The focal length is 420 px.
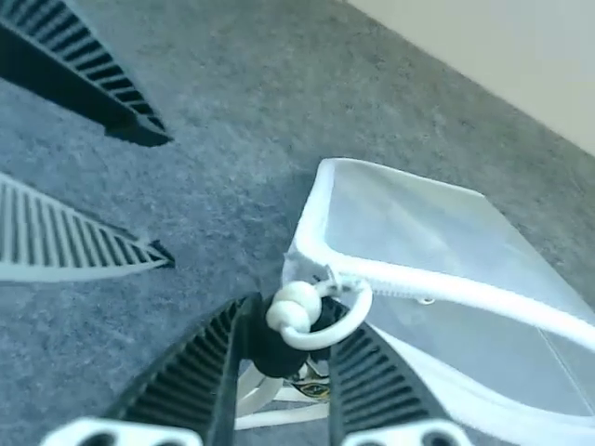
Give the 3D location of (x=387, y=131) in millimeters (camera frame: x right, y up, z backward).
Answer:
(66, 78, -354)

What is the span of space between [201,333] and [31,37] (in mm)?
80

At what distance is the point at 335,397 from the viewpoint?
0.083 m

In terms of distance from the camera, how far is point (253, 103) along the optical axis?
1.107ft

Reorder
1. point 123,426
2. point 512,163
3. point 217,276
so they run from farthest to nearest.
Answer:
point 512,163, point 217,276, point 123,426

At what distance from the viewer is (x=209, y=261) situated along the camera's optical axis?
0.830 feet

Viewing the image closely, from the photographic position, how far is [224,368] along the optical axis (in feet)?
0.299

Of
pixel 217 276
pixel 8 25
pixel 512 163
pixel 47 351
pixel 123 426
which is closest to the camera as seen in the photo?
pixel 123 426

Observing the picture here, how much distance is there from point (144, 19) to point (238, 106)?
0.416 feet

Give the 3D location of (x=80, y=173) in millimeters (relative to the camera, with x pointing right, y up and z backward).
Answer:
(-144, 32, -265)

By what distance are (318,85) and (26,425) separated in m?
0.310

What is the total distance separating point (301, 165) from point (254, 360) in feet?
0.704

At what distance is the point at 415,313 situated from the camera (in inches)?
10.26

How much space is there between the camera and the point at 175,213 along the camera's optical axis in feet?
0.870

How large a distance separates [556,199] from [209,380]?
14.13 inches

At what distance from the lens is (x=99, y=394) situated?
7.92 inches

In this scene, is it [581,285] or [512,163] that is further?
[512,163]

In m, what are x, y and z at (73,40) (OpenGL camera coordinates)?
(-0.060, 0.047, -0.107)

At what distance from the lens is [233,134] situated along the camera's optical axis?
1.031 ft

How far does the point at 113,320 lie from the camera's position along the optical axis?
0.728ft

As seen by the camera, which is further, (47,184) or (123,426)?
(47,184)

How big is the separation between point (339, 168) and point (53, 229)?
239 millimetres

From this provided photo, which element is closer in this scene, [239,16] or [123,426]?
[123,426]
